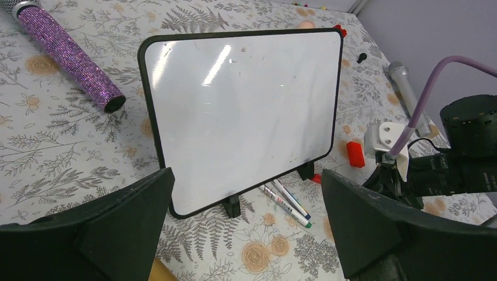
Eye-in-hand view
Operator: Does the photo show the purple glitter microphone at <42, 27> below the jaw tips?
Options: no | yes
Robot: no
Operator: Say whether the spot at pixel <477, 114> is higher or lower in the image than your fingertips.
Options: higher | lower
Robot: higher
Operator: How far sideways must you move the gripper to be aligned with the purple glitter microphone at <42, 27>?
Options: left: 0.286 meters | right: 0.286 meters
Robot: left: 0.286 meters
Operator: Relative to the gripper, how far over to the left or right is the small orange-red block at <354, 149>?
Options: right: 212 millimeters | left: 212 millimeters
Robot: right: 212 millimeters
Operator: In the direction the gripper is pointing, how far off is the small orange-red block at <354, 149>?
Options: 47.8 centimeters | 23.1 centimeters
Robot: 23.1 centimeters
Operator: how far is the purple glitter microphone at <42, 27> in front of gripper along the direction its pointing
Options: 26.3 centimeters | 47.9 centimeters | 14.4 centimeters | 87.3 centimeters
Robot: 26.3 centimeters
